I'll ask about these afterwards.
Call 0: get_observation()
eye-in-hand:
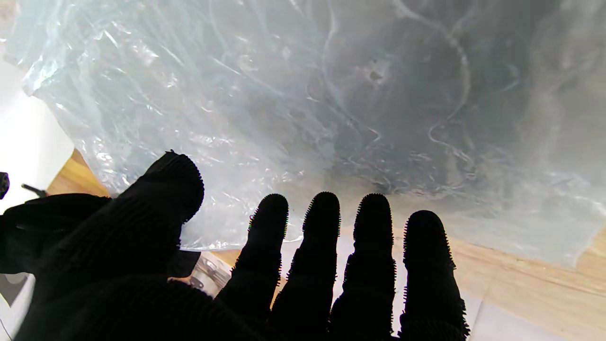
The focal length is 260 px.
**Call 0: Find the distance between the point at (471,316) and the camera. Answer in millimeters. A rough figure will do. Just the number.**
344

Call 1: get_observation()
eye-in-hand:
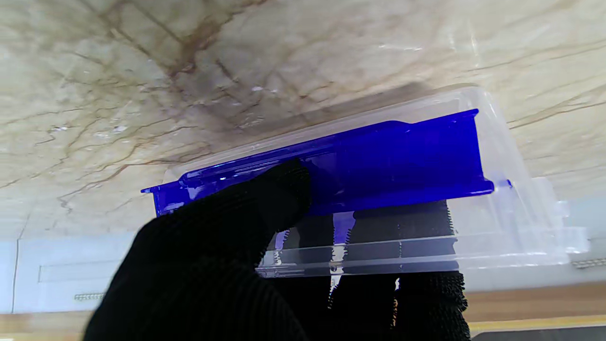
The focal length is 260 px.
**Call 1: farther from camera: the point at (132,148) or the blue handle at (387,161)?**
point at (132,148)

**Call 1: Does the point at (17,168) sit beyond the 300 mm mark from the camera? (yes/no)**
no

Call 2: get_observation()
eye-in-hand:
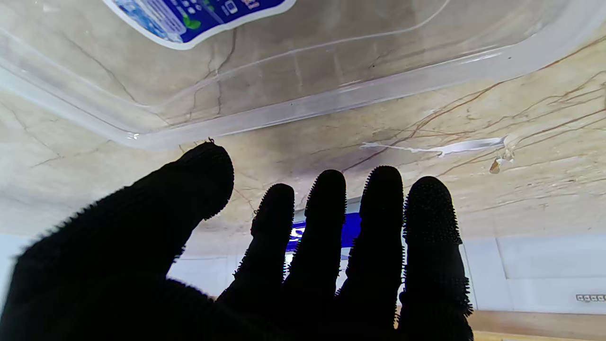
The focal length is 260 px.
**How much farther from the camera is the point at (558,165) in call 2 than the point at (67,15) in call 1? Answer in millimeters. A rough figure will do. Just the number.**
108

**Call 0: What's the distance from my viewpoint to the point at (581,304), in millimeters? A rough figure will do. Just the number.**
165

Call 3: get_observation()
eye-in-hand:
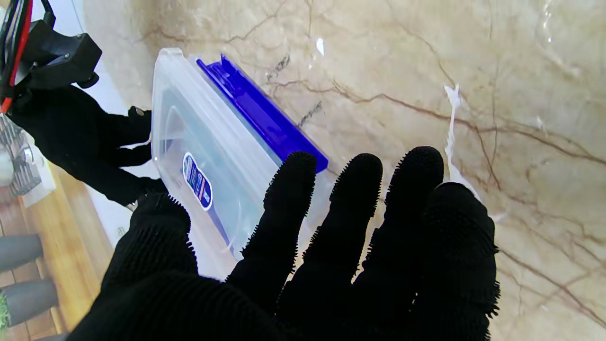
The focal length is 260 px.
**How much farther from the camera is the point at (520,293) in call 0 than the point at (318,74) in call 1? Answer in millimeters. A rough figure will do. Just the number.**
118

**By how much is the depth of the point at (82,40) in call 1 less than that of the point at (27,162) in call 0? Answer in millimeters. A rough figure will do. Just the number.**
730

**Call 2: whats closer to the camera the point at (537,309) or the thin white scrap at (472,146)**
thin white scrap at (472,146)

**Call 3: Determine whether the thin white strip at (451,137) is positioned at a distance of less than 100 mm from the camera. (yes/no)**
no

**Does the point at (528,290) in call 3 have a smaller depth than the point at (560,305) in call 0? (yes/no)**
yes

